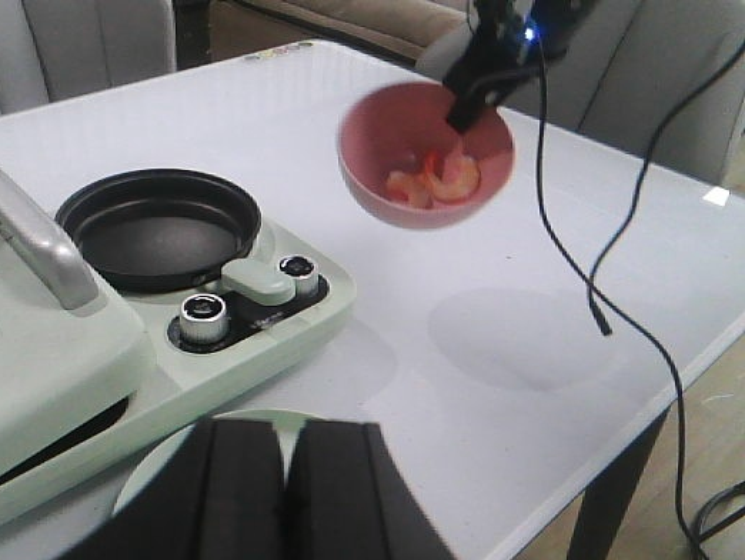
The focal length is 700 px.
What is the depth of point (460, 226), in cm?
73.5
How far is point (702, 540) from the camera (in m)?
1.394
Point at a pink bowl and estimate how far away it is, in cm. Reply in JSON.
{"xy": [397, 125], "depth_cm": 53.9}
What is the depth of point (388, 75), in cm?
107.8
